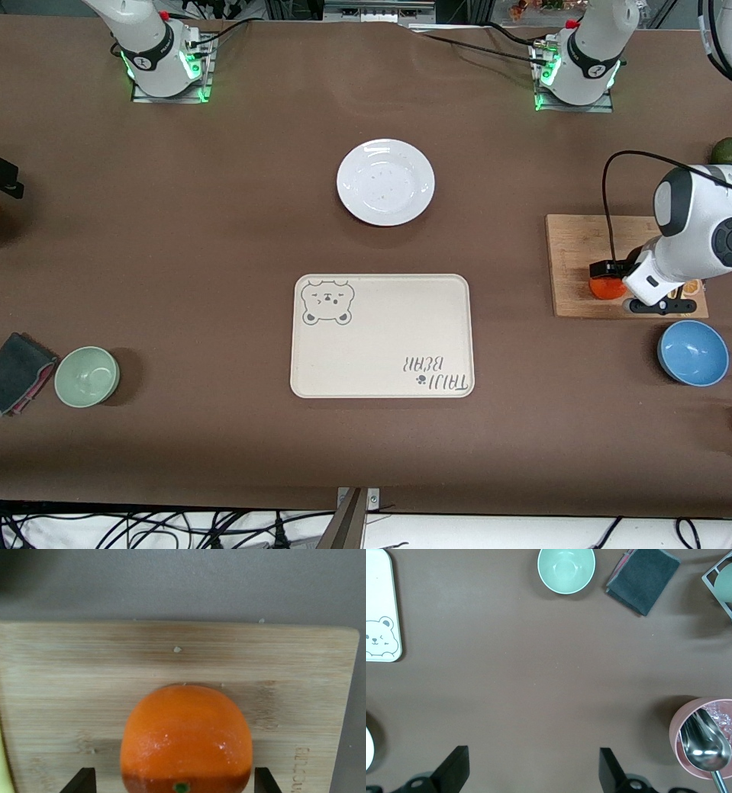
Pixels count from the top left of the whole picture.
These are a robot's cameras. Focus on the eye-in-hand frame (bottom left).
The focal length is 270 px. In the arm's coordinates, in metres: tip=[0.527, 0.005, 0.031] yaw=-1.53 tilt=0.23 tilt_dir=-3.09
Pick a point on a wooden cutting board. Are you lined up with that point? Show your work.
Wooden cutting board: at (294, 690)
Where the gripper would land: (176, 773)
Error right in the picture ≈ 0.078 m
Error up in the picture ≈ 0.042 m
Picture right, in the arm's axes = (cos(yaw), sin(yaw)) = (cos(-1.53), sin(-1.53)) = (0.041, -0.999)
Picture up, in the arm's axes = (-sin(yaw), cos(yaw)) = (0.999, 0.041)
Move = error right × picture right + error up × picture up = 0.078 × (0.041, -0.999) + 0.042 × (0.999, 0.041) = (0.045, -0.076) m
Goal = tip + move = (0.527, 0.005) + (0.045, -0.076) = (0.572, -0.071) m
Distance to move = √(0.045² + (-0.076)²) = 0.088 m
Lined up (within 0.02 m)? 0.088 ≥ 0.02, so no
